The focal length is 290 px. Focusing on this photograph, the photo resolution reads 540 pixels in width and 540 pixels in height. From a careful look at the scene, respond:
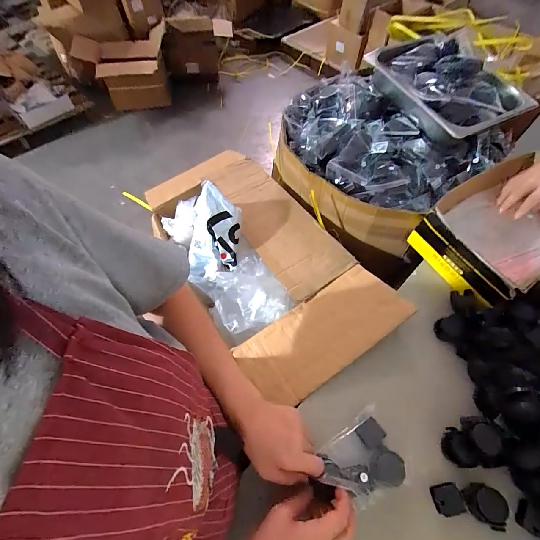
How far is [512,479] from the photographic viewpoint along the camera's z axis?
1.435 feet

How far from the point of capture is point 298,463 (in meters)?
0.38

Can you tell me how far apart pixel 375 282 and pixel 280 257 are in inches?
8.21

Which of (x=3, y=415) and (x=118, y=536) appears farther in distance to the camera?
(x=118, y=536)

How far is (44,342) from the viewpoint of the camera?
0.564ft

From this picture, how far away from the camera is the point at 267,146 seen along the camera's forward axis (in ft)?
7.14

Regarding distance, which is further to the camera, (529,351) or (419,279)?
(419,279)

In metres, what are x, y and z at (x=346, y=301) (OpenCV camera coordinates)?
(0.151, 0.063, 0.580)

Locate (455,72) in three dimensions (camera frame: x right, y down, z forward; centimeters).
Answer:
(42.3, -45.2, 67.2)

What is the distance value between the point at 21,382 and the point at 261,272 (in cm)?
52.3

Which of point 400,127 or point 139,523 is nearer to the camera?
point 139,523

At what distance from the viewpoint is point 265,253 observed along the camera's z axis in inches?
26.37

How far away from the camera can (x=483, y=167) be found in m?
0.67

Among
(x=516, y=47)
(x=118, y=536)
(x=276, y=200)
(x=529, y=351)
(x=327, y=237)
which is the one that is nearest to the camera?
(x=118, y=536)

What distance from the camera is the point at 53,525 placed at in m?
0.16

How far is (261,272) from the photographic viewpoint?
667mm

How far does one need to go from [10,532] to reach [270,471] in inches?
11.59

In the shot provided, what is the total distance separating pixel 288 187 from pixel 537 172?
540 mm

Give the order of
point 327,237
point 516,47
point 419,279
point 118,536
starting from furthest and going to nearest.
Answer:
point 516,47, point 327,237, point 419,279, point 118,536

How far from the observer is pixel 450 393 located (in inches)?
19.72

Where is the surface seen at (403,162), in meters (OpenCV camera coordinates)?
(0.295, -0.236, 0.649)

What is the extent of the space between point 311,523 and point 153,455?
0.25 metres

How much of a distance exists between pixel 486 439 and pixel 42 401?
0.52 metres
